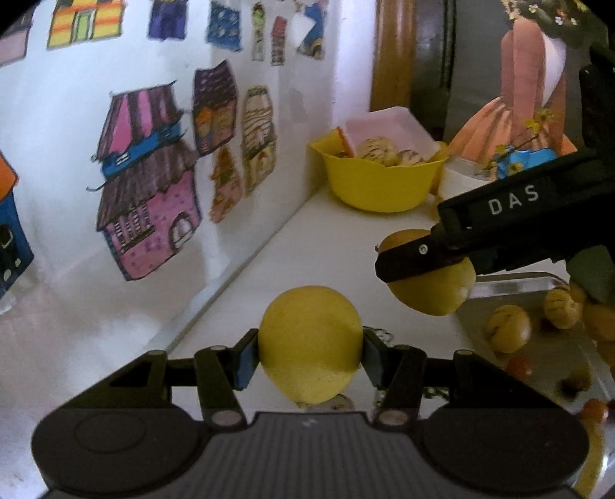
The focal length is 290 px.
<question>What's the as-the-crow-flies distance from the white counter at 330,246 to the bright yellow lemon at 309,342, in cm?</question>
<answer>23.9 cm</answer>
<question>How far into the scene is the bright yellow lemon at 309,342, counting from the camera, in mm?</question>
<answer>117 mm</answer>
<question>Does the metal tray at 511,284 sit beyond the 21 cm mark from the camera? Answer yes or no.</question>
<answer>yes</answer>
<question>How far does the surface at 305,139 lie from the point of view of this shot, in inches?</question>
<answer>15.3 in</answer>
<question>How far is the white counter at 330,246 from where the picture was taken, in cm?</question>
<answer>34.8 cm</answer>
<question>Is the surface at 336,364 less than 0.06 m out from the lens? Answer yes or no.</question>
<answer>no</answer>
